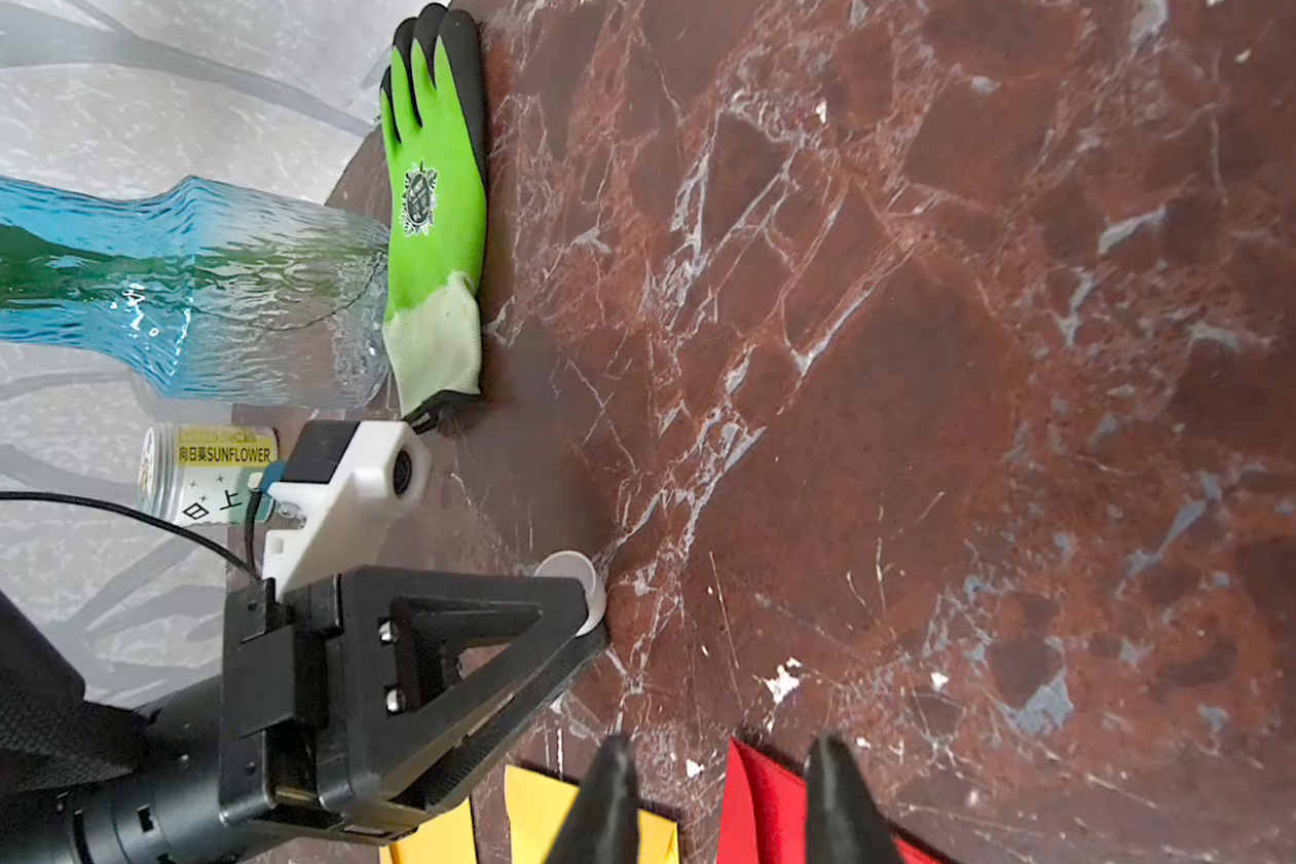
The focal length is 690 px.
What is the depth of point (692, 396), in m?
0.252
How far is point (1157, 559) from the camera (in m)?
0.147
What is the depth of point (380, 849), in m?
0.385
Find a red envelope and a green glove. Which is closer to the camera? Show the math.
Red envelope: pixel (771, 815), depth ≈ 7.8 cm
Green glove: pixel (435, 91), depth ≈ 40.1 cm
Depths: 7.8 < 40.1
Closer to the camera: red envelope
